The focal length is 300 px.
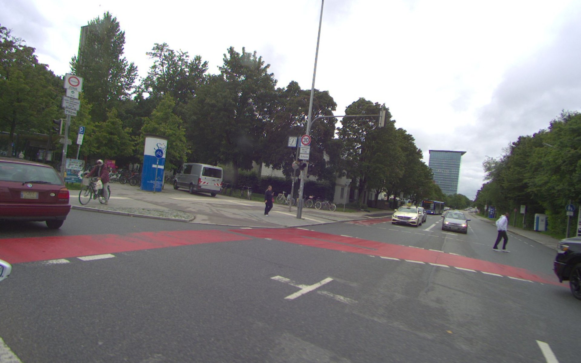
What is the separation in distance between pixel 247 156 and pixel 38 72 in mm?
17984

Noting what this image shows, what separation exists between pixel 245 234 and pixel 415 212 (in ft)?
57.0

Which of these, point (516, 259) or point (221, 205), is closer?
point (516, 259)

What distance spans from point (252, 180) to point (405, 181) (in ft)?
84.4

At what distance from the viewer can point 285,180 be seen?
127 feet

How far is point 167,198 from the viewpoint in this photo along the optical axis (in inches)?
696

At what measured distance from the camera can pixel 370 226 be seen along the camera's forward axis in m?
18.2

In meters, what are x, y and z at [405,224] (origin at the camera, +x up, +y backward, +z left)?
(-2.46, -22.25, -8.48)

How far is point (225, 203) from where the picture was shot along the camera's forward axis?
19.0 m

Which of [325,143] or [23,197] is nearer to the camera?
[23,197]

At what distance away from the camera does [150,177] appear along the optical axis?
797 inches

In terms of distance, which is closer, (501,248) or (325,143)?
(501,248)

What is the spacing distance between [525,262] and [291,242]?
30.1ft

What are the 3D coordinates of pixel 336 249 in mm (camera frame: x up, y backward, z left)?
(-1703, -8857, -1339)

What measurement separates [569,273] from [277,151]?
25.0 metres

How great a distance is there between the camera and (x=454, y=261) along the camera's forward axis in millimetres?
9117

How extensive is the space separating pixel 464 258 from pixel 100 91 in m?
46.4

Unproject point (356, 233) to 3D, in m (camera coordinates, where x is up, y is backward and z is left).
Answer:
(-1.94, -13.90, -3.03)

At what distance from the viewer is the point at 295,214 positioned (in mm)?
19270

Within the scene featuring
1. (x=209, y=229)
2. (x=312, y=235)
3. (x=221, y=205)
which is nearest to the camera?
(x=209, y=229)

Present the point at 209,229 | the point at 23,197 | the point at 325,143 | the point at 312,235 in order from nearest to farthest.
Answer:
the point at 23,197 → the point at 209,229 → the point at 312,235 → the point at 325,143

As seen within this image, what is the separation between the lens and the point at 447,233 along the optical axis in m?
19.0

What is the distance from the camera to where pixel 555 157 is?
2179 cm
